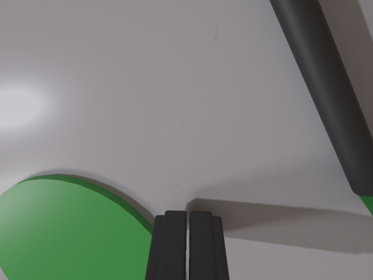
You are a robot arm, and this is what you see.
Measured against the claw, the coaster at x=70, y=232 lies left.
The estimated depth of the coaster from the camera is 4 inches.
